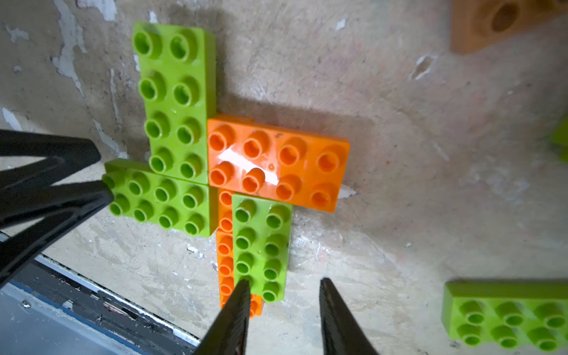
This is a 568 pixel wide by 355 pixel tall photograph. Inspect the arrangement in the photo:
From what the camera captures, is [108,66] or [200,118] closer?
[200,118]

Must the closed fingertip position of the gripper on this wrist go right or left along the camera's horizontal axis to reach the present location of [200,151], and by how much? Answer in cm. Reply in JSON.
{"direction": "left", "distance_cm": 4.0}

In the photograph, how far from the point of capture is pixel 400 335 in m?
0.138

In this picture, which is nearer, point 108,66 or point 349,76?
point 349,76

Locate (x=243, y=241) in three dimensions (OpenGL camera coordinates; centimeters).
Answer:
(-2.2, -3.3, -11.1)

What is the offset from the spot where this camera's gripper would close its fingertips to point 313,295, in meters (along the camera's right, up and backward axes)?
(0.021, -0.027, -0.046)

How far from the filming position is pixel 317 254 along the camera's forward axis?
0.128 meters

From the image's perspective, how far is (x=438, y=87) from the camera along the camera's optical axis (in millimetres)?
85

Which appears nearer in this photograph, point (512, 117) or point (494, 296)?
point (512, 117)

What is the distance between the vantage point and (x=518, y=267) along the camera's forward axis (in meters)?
0.104

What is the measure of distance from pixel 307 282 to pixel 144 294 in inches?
6.09

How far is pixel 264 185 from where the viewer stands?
95mm

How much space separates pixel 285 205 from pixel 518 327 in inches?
5.35

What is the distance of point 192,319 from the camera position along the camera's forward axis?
0.596ft

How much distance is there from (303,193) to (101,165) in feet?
0.471

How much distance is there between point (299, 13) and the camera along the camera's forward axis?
8.5cm

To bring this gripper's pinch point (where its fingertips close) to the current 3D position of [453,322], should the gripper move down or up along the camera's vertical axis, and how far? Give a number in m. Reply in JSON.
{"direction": "down", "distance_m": 0.027}

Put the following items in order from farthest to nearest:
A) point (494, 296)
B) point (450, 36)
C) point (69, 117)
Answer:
point (69, 117), point (494, 296), point (450, 36)

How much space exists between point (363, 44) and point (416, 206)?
78mm

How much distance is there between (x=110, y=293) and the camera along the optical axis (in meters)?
0.193

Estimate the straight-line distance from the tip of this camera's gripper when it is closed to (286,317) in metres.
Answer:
0.079

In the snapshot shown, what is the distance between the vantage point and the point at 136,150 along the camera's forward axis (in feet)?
0.419

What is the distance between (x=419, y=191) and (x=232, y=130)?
9.6 cm

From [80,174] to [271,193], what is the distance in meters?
0.150

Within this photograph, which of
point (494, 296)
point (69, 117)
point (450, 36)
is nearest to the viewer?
point (450, 36)

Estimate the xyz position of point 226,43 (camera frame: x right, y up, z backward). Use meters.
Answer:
(-0.027, 0.059, -0.095)

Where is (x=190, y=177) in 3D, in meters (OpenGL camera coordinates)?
(-0.046, 0.000, -0.099)
